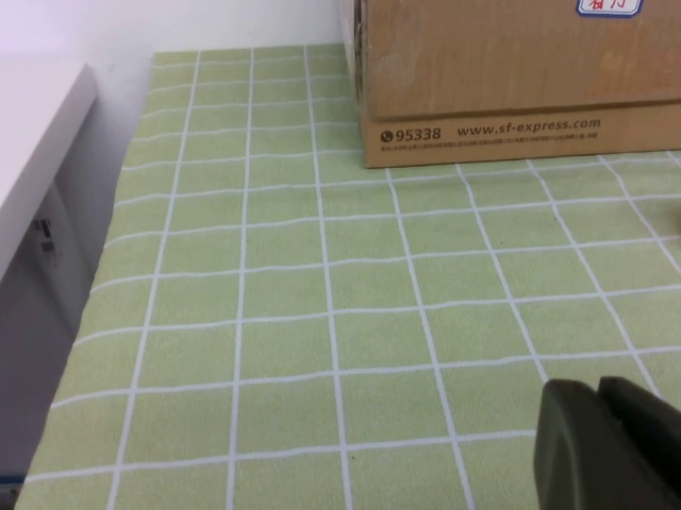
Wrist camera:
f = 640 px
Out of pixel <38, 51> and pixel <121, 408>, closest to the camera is pixel <121, 408>.
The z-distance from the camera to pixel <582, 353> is 31.6 centimetres.
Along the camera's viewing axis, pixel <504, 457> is 27.4 centimetres out.
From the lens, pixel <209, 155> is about 46.9 centimetres away.
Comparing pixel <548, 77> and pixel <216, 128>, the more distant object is pixel <216, 128>.
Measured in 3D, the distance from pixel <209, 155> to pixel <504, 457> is 30.2 centimetres.
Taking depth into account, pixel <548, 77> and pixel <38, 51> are 46.2 centimetres apart.
